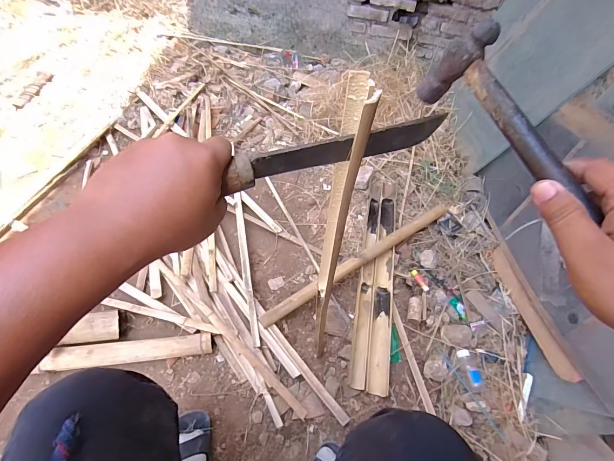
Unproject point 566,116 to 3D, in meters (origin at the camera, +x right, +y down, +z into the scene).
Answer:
(0.810, -0.356, 1.030)

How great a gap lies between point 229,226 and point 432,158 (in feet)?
2.828

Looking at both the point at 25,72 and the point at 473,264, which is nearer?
the point at 473,264

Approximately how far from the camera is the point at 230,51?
182.9 cm

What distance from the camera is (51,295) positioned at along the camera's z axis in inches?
7.12

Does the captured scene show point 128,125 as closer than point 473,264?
No

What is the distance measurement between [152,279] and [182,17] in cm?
169.8

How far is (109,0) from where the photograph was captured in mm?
1932

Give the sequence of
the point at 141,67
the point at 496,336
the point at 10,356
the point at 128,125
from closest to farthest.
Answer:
the point at 10,356, the point at 496,336, the point at 128,125, the point at 141,67

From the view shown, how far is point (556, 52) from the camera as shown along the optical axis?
3.871 ft

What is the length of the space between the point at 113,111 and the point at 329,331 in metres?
1.295

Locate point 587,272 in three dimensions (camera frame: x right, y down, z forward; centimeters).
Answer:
(17.2, 2.6, 20.3)

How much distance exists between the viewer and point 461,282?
3.299 ft

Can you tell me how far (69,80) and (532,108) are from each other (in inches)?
73.25

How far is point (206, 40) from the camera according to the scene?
1.857 m

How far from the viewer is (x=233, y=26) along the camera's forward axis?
1.877 m

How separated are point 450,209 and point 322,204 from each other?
45.3 cm

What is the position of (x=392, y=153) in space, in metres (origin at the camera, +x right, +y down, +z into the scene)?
(0.357, -0.318, 1.380)

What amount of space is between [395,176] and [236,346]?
874 millimetres

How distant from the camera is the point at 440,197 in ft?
4.075

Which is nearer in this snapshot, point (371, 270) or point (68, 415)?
point (68, 415)

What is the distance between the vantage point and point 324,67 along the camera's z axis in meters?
1.900

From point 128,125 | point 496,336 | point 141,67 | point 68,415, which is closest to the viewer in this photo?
point 68,415
